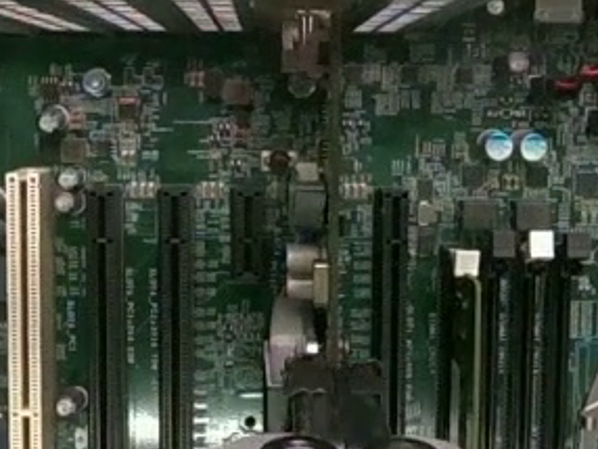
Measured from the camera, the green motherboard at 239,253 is 23.6 cm away.
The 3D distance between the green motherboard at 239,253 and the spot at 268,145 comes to 3.2 cm.
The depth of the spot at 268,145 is 23.6 cm.
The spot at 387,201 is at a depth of 23.6 cm.
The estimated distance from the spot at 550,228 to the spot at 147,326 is 11.9 cm.
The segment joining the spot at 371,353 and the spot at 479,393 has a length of 3.3 cm.
